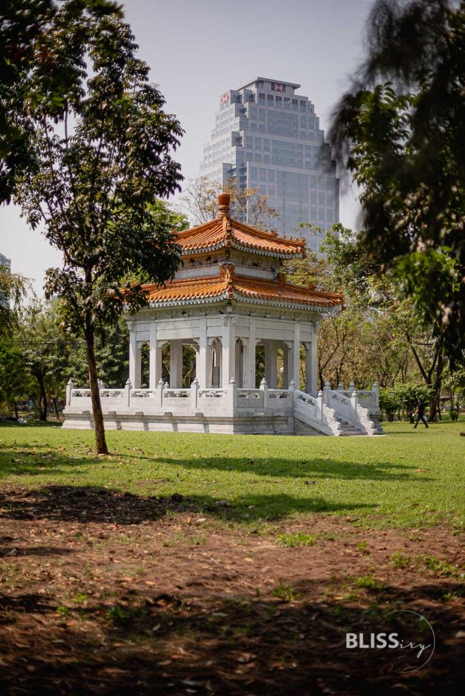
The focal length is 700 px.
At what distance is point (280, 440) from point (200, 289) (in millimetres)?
8893

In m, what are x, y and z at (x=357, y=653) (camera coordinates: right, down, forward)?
(0.79, 1.92, 4.38)

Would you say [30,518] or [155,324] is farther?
[155,324]

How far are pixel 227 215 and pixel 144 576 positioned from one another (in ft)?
78.6

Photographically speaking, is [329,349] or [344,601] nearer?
[344,601]

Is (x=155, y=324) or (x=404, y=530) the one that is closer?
(x=404, y=530)

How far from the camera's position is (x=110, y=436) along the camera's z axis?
21.6m

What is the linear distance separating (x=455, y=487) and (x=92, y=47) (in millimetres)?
10529

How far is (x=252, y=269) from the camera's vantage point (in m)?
28.7

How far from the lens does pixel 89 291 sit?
48.6 ft

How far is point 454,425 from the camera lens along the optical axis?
104 feet

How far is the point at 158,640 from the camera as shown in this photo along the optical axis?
457cm

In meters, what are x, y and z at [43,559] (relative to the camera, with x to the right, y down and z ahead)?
(-1.74, 1.96, 6.43)

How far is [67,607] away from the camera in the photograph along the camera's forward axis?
5141mm

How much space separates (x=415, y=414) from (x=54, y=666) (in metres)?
29.6

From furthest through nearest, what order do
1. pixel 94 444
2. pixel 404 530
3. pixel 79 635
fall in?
pixel 94 444, pixel 404 530, pixel 79 635

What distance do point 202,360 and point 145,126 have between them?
45.4ft

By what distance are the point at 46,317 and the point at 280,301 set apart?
73.8 feet

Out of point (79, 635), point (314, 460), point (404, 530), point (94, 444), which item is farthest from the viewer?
point (94, 444)

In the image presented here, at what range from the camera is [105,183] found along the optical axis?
48.7ft

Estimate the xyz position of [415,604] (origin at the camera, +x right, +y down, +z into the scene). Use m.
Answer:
(1.37, 1.92, 5.21)

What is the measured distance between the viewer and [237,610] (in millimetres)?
5145

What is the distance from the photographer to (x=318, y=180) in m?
5.97
